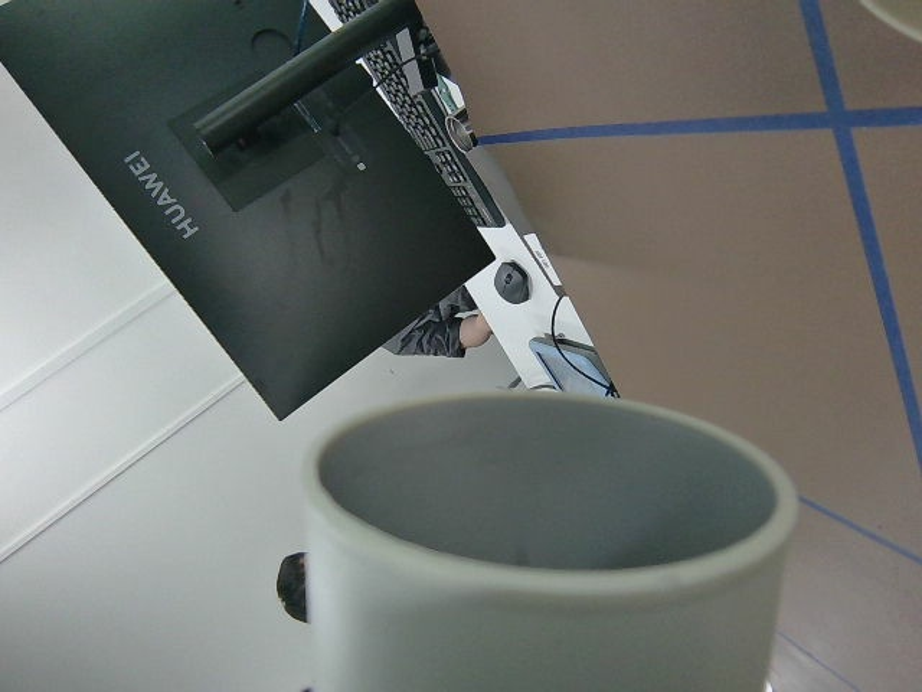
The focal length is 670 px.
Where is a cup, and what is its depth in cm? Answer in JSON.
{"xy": [533, 541], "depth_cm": 15.2}
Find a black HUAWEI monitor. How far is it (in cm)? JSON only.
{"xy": [309, 237], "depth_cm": 73.9}
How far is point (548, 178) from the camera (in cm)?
64.0
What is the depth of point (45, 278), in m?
2.235
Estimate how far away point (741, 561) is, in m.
0.087
